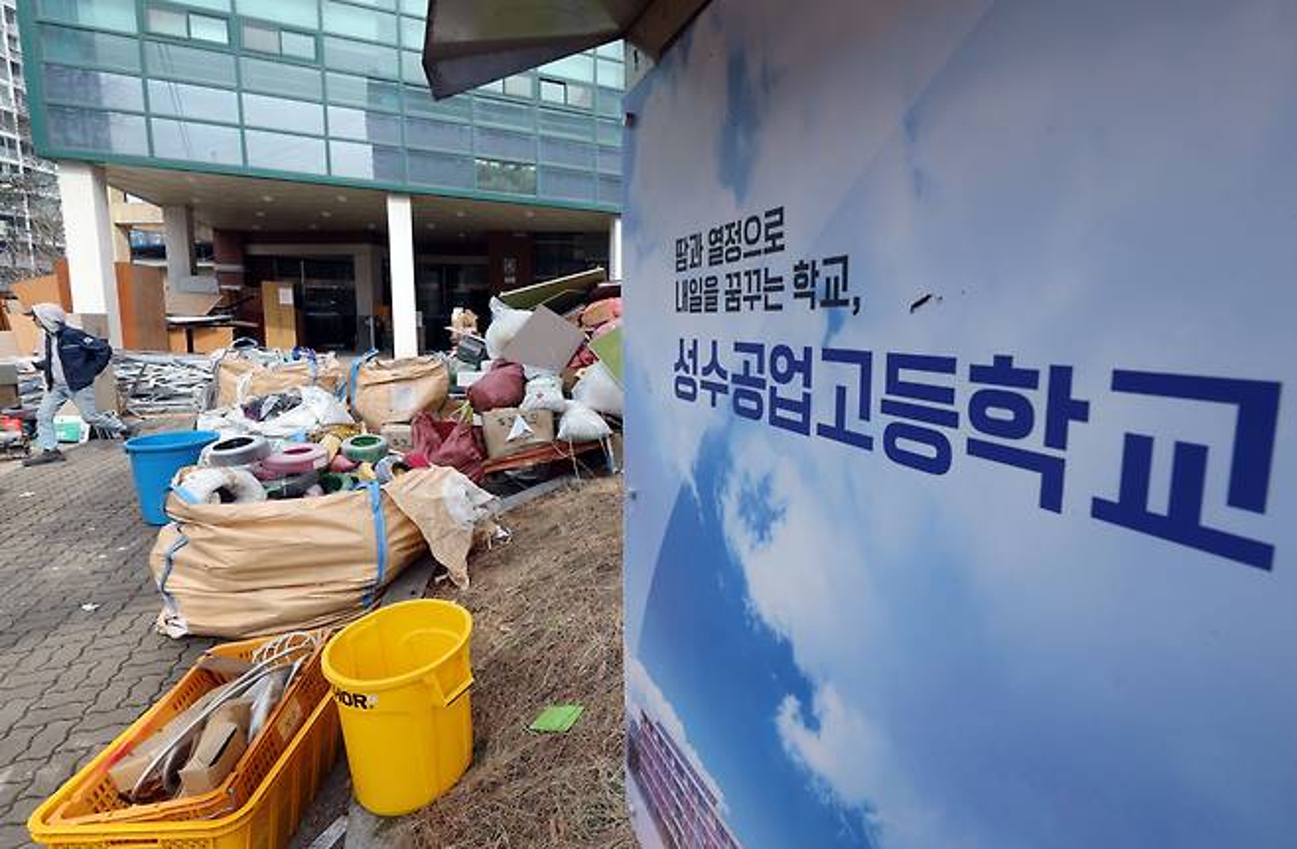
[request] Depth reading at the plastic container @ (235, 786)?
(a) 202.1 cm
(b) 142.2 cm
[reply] (a) 202.1 cm
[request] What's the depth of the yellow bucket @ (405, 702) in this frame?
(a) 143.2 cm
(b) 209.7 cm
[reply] (b) 209.7 cm
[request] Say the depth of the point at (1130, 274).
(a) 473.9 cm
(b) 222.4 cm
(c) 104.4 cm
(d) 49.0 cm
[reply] (c) 104.4 cm
